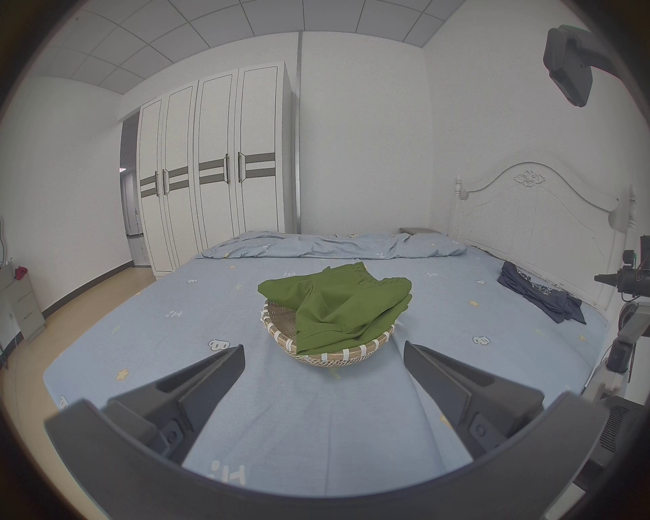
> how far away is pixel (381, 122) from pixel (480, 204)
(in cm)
132.3 cm
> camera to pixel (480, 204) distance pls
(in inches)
41.6 in
